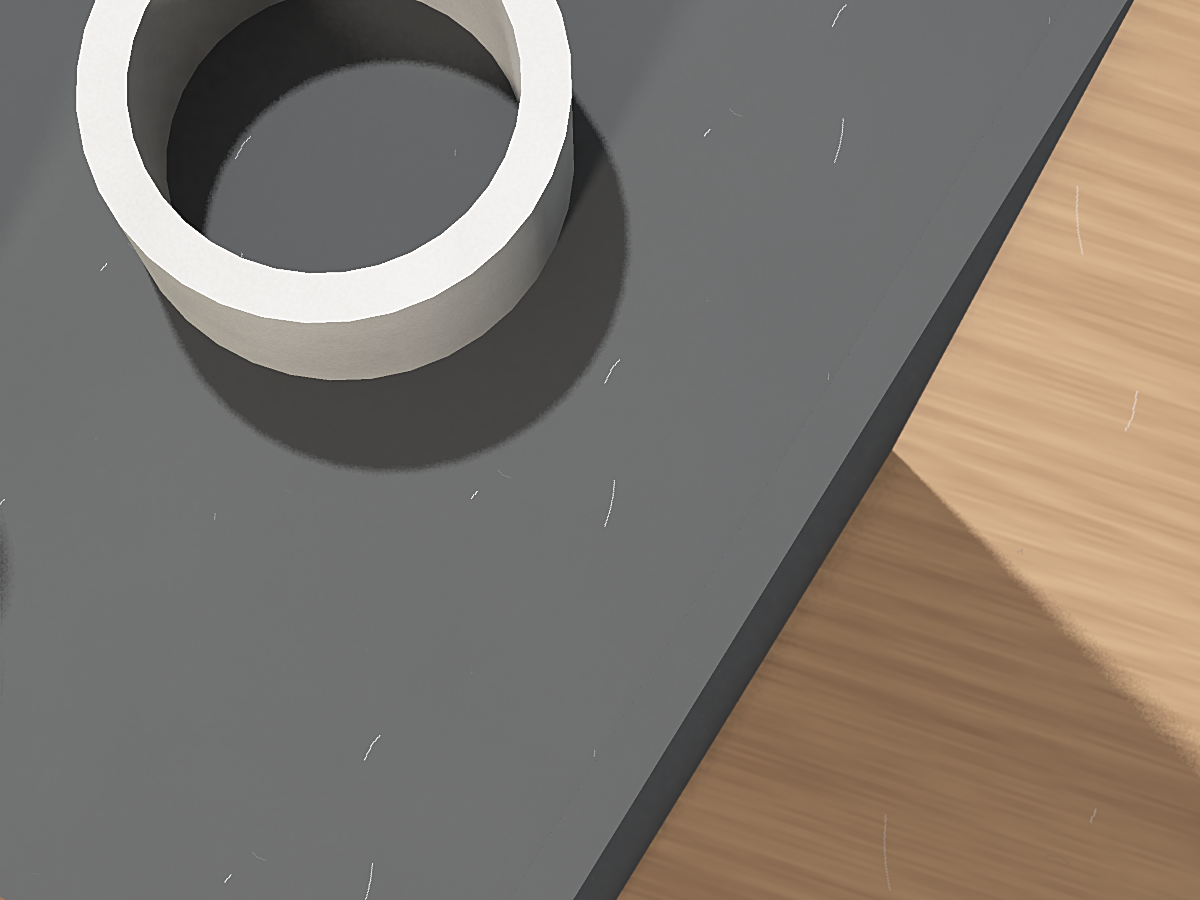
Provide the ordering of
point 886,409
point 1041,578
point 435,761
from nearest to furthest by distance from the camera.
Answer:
point 435,761 < point 886,409 < point 1041,578

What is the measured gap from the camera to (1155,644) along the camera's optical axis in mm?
1120

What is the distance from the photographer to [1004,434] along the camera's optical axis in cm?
113.8

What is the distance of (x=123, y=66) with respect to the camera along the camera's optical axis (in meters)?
0.514

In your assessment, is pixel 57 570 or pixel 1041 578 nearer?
pixel 57 570

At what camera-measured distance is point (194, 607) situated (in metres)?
0.542

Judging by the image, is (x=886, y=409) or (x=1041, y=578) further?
(x=1041, y=578)

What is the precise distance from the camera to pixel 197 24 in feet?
1.801

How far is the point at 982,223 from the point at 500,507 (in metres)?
0.117

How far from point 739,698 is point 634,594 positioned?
1.870ft

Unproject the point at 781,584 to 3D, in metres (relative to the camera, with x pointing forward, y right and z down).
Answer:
(0.655, 0.045, 0.033)

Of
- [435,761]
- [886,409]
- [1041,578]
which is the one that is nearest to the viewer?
[435,761]

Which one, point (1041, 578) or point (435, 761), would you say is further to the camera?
point (1041, 578)

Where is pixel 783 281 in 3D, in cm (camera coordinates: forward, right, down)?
(55.5, 3.8, -3.5)

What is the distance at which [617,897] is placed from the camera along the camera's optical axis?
1088mm

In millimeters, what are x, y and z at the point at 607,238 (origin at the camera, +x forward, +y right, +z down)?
(557, 2, -44)

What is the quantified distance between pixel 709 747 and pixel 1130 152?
31.9 centimetres

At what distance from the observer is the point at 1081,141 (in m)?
1.164

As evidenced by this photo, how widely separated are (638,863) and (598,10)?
0.590 meters

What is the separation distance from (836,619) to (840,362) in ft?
1.899

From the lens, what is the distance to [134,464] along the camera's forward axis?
548 mm

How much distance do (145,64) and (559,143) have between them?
0.086 m

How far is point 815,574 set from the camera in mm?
1116
